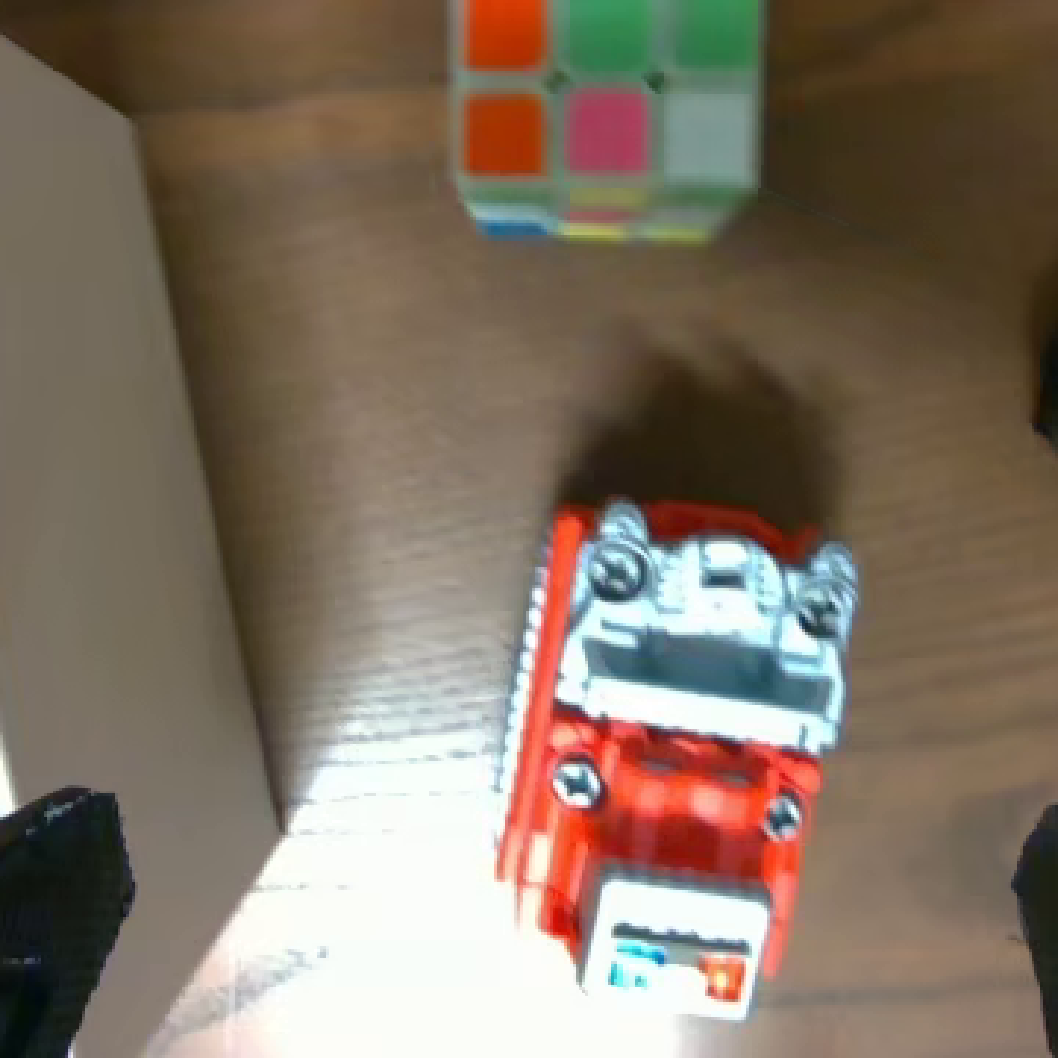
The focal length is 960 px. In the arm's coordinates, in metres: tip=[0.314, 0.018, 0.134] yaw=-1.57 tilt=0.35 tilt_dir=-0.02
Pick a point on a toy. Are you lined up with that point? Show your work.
Toy: pixel (677, 695)
Going straight down, the gripper lands at: (560, 670)
Offset right in the image ~ 0.022 m
Offset up in the image ~ -0.003 m
Image right, in the arm's axes = (cos(yaw), sin(yaw)) = (cos(-1.57), sin(-1.57)) = (0.001, -1.000)
Image up, in the arm's axes = (-sin(yaw), cos(yaw)) = (1.000, 0.001)
Move = offset right * image right + offset up * image up = 0.022 * (0.001, -1.000) + (-0.003) * (1.000, 0.001) = (-0.003, -0.022) m
Goal = tip + move = (0.314, 0.018) + (-0.003, -0.022) = (0.311, -0.004) m
Length of the move = sqrt((-0.003)**2 + (-0.022)**2) = 0.022 m
Lined up (within 0.02 m)? 0.022 >= 0.02, so no
